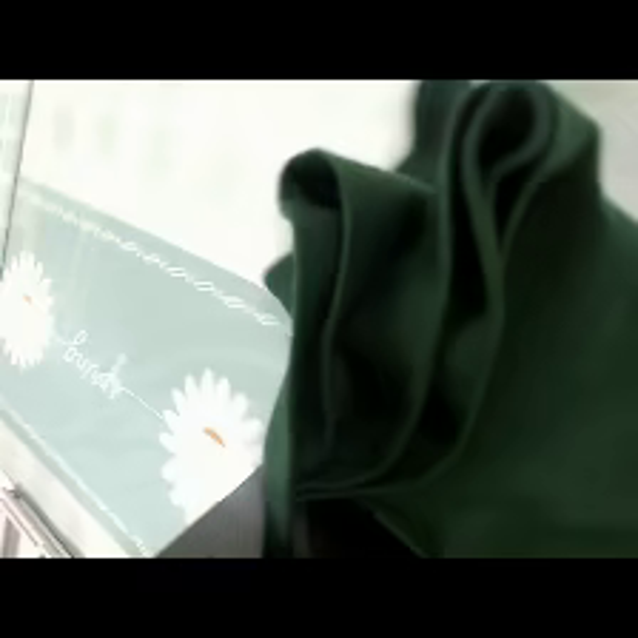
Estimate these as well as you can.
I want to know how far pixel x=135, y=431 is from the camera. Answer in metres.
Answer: 0.547 metres.
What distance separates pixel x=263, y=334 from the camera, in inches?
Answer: 17.0 inches.
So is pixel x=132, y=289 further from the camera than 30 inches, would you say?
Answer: No.
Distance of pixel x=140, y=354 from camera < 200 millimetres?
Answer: No.
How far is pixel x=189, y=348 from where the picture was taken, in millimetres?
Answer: 489 millimetres.
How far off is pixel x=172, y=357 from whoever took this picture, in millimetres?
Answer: 505 millimetres.
